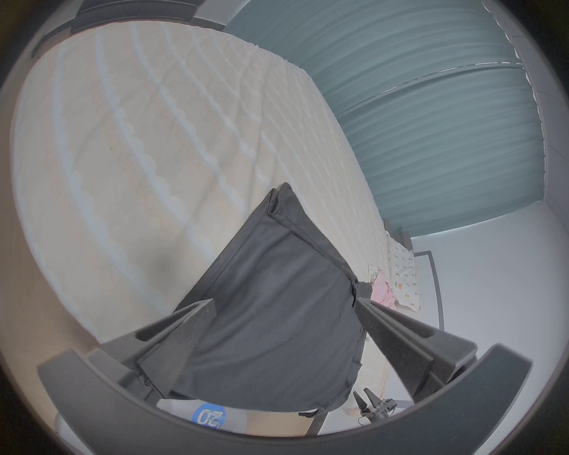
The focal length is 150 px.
Q: please estimate depth for the spot at <233, 267>
Tell me briefly.
A: The camera depth at the spot at <233, 267> is 183 mm.
Q: Could you check which is nearer to the camera, the spot at <225, 229> or the spot at <373, 148>? Use a full sentence.
A: The nearer to the camera, of the spot at <225, 229> and the spot at <373, 148>, is the spot at <225, 229>.
Q: How far away from the viewer does the spot at <290, 222> sit? Use a full sentence.
A: The distance from the camera to the spot at <290, 222> is 276 mm.
Q: If I'm looking through this camera, how far away is the spot at <254, 215>? Use a full sentence.
A: From the viewpoint of this photo, the spot at <254, 215> is 226 mm away.
Q: In the actual world, the spot at <254, 215> is how far from the spot at <290, 222>? Use a full sentence.
A: From the spot at <254, 215> to the spot at <290, 222> it is 76 mm.
Q: Depth to the spot at <201, 164>, please. Use a full sentence.
A: Looking through the camera, the spot at <201, 164> is about 177 mm away.
Q: How far is the spot at <233, 267> from the spot at <373, 148>? Use a full sentence.
A: The real-world distance between the spot at <233, 267> and the spot at <373, 148> is approximately 1640 mm.
Q: How far into the scene is the spot at <305, 198>, counting from the camera? Use a full sentence.
A: Looking through the camera, the spot at <305, 198> is about 347 mm away.
